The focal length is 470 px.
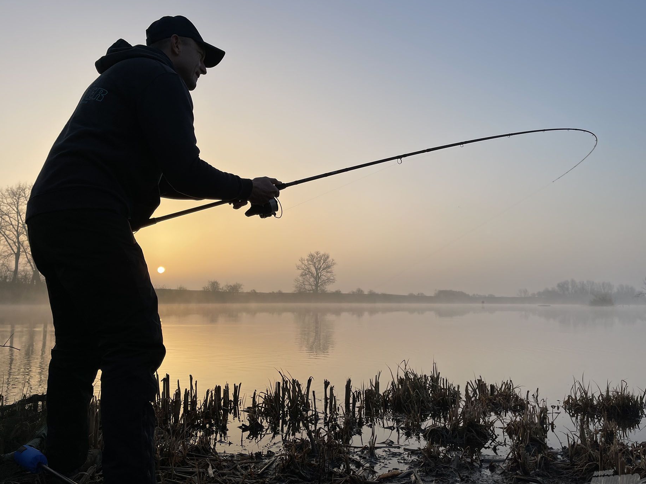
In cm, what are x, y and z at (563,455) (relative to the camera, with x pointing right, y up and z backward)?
(200, -179, -386)

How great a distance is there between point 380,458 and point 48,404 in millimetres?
2490

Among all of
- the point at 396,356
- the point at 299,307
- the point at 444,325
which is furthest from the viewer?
the point at 299,307

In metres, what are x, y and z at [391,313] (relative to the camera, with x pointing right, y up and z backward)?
(6.10, -6.42, -41.49)

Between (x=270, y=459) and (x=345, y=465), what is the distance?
788mm

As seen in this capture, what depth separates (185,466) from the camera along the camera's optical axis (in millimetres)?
3189

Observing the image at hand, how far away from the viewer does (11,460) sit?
2790 millimetres

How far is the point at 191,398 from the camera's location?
5.15 m

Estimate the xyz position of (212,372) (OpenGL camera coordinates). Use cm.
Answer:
(-202, -240, -859)

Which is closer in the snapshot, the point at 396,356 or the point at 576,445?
the point at 576,445

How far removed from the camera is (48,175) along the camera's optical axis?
2.20 meters

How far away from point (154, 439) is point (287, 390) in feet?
10.9

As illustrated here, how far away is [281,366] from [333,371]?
1089mm

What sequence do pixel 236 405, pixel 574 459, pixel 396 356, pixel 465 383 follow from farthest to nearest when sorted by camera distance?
pixel 396 356, pixel 465 383, pixel 236 405, pixel 574 459

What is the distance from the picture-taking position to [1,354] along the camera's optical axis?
432 inches

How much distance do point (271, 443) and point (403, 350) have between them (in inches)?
361

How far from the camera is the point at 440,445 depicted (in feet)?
13.8

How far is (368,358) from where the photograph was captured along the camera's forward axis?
1115cm

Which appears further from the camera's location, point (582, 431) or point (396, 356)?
point (396, 356)

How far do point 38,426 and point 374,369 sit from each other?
22.2 feet

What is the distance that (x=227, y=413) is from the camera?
524cm

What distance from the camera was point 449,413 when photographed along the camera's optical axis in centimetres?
457

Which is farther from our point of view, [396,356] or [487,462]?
[396,356]
